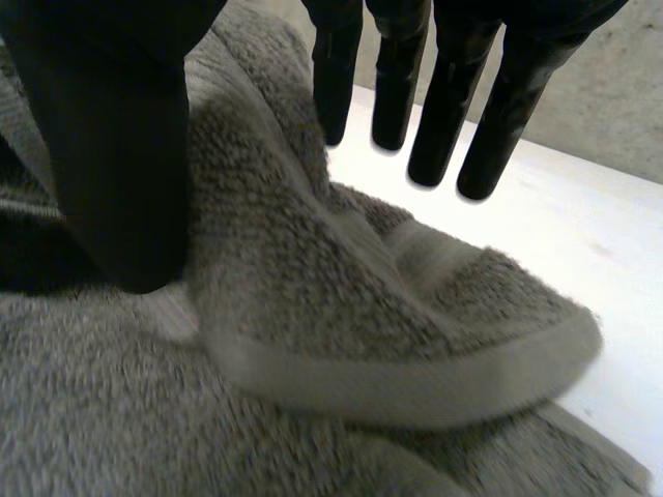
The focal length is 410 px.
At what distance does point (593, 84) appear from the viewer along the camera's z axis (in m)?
0.538

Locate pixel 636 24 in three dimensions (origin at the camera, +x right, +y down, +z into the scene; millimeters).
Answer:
(377, -270, 494)

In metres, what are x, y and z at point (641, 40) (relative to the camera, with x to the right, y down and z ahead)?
(0.384, -0.250, 0.496)

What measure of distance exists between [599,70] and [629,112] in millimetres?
66

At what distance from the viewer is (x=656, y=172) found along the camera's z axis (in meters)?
0.526

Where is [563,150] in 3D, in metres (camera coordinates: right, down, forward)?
(0.338, -0.136, 0.583)

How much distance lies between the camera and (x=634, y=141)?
53.0 centimetres

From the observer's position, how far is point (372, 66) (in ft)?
2.359

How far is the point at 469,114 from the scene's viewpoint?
64.1cm

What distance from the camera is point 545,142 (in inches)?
23.37

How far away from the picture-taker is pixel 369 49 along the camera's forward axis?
0.714 meters

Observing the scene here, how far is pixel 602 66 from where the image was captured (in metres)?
0.526

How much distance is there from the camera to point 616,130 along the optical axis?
538mm
